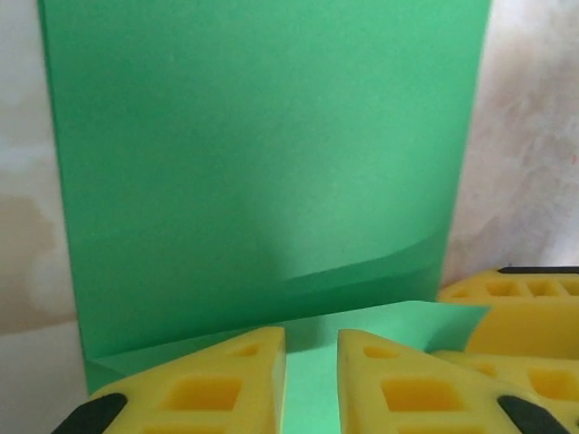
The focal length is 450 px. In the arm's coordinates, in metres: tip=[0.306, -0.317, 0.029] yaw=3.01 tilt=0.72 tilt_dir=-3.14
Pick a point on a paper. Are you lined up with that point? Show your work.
Paper: at (260, 127)
Going straight down, the gripper lands at: (273, 316)
Gap right in the picture ≈ -0.001 m
Gap up in the picture ≈ 0.045 m
Picture right, in the arm's axes = (cos(yaw), sin(yaw)) = (cos(3.01), sin(3.01)) = (-0.991, 0.131)
Picture up, in the arm's axes = (-sin(yaw), cos(yaw)) = (-0.131, -0.991)
Move = gap right × picture right + gap up × picture up = -0.001 × (-0.991, 0.131) + 0.045 × (-0.131, -0.991) = (-0.005, -0.045) m
Target = tip + move = (0.306, -0.317) + (-0.005, -0.045) = (0.301, -0.362) m
Distance to move = √((-0.005)² + (-0.045)²) = 0.045 m
Lined up (within 0.02 m)? 0.045 ≥ 0.02, so no
